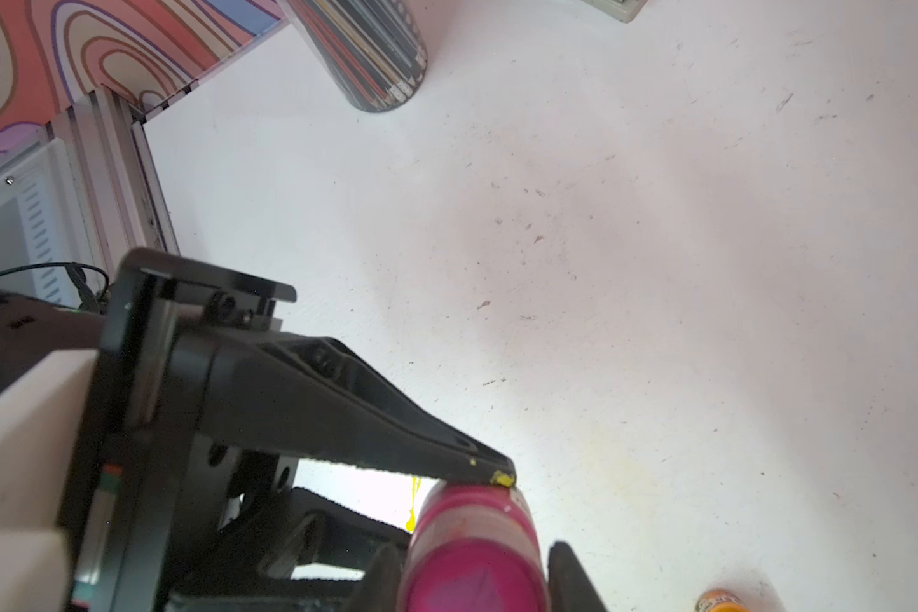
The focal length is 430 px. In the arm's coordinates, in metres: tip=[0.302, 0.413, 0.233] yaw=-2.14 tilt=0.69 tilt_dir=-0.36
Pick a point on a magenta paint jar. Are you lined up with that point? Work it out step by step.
Magenta paint jar: at (475, 593)
Spot straight below the gripper: (480, 568)
Gap right in the picture ~ 0.001 m
Gap up in the picture ~ 0.000 m
Picture right, in the arm's axes = (cos(yaw), sin(yaw)) = (cos(-2.14), sin(-2.14)) = (-0.539, -0.842)
Picture up, in the arm's axes = (-sin(yaw), cos(yaw)) = (0.842, -0.539)
Move = gap right * picture right + gap up * picture up = 0.001 * (-0.539, -0.842) + 0.000 * (0.842, -0.539) = (-0.001, -0.001) m
New position = tip + move = (0.302, 0.413) + (-0.001, -0.001) = (0.301, 0.412) m
Distance to move = sqrt((-0.001)**2 + (-0.001)**2) = 0.001 m
Lined up (within 0.02 m)? 0.001 < 0.02, so yes
